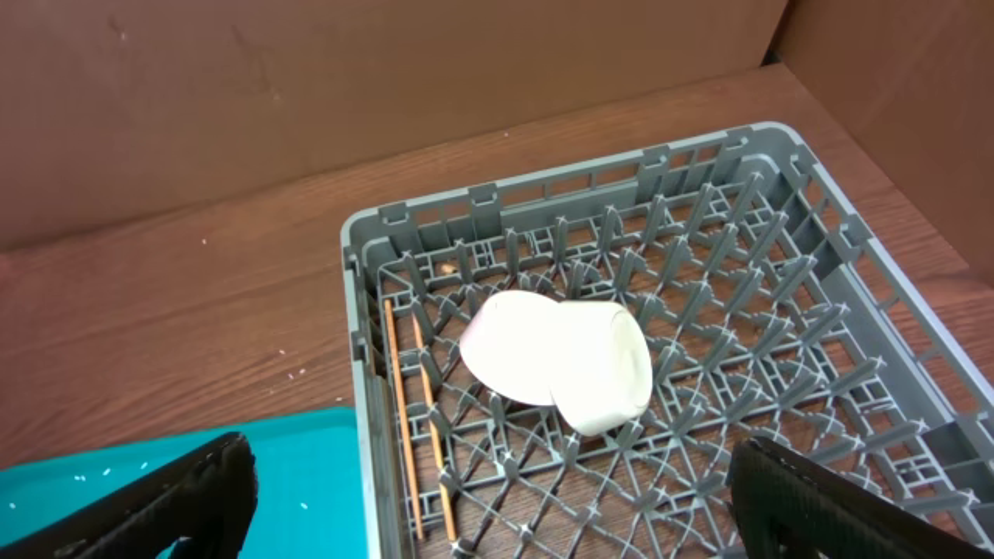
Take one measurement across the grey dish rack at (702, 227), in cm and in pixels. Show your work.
Real span ≈ 49.4 cm
Edge pixels: (351, 349), (948, 334)
Apparent span = √((948 − 351)² + (349 − 334)²) = 597 px
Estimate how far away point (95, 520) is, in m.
0.061
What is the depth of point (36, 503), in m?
0.491
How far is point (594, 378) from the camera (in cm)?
39.2
